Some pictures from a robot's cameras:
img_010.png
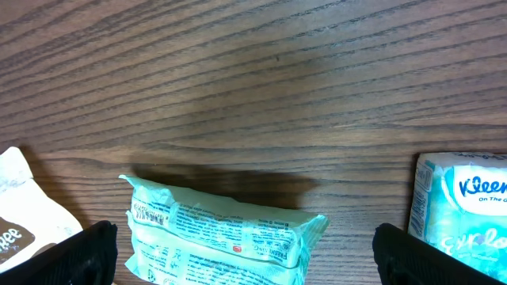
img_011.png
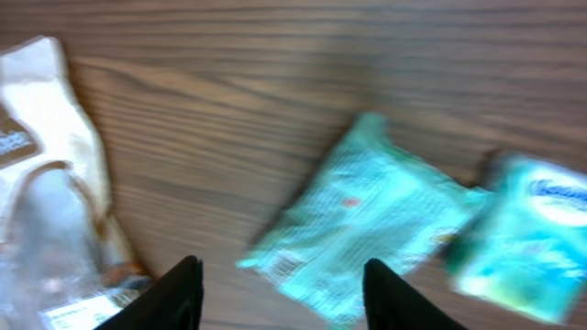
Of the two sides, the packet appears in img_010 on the left.
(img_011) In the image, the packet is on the right.
